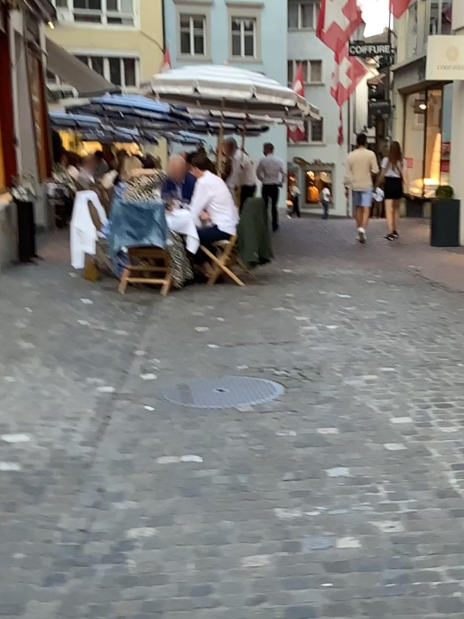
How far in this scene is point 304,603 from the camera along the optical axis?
106 inches

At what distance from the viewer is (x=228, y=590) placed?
282 cm

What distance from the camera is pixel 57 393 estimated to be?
5.05 meters

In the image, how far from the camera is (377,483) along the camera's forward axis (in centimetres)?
366

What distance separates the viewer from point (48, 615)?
269 cm

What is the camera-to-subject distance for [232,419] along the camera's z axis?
4.58 metres

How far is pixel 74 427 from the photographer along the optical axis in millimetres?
4475

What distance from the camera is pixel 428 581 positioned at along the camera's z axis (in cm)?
279
